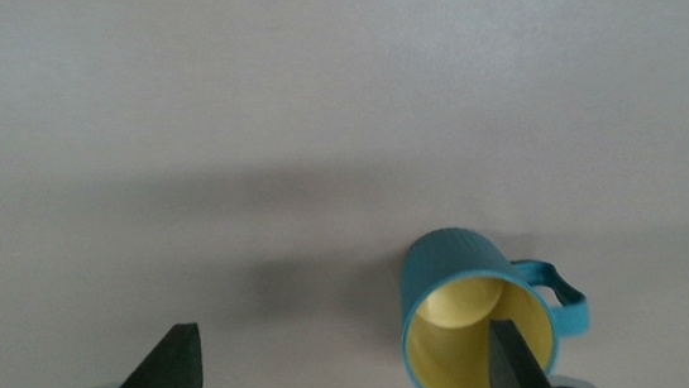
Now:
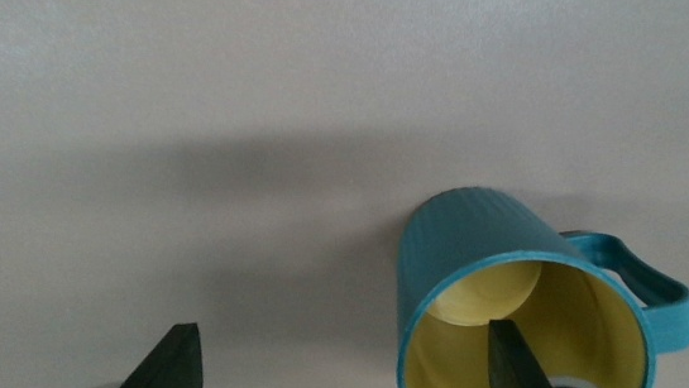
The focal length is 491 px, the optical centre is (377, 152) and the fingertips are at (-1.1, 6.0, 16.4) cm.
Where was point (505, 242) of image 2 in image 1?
[473, 262]
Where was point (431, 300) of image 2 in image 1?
[423, 301]
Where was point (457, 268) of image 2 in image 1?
[438, 278]
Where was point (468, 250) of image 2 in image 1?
[445, 268]
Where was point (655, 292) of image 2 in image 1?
[567, 298]
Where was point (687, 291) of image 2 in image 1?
[583, 296]
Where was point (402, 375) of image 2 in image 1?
[406, 356]
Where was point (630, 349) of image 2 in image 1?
[545, 342]
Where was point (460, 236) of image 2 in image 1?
[441, 259]
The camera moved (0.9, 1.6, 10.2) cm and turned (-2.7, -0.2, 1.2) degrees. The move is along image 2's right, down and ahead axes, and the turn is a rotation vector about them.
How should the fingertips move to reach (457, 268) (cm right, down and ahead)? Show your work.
Match in image 1: (438, 278)
Lens distortion: small, but there's too little parallax to triangulate reliably
Depth ≈ 15.3 cm
Right of the camera = (x - centre x) × depth / focal length = (457 - 377) × 15.3 / 491 = 2.5 cm
Down from the camera = (y - centre y) × depth / focal length = (268 - 152) × 15.3 / 491 = 3.6 cm
Offset = (right, down, depth) - fingertips = (2.5, 3.6, 15.3) - (-1.1, 6.0, 16.4) = (3.6, -2.4, -1.1) cm
Would closing now pinch that exact spot? no
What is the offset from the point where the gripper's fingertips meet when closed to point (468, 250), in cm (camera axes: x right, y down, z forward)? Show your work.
Match in image 1: (445, 268)
Lens distortion: small, but there's too little parallax to triangulate reliably
Depth ≈ 16.2 cm
Right of the camera = (x - centre x) × depth / focal length = (468 - 377) × 16.2 / 491 = 3.0 cm
Down from the camera = (y - centre y) × depth / focal length = (250 - 152) × 16.2 / 491 = 3.2 cm
Offset = (right, down, depth) - fingertips = (3.0, 3.2, 16.2) - (-1.1, 6.0, 16.4) = (4.1, -2.8, -0.2) cm
Would closing now pinch that exact spot? no
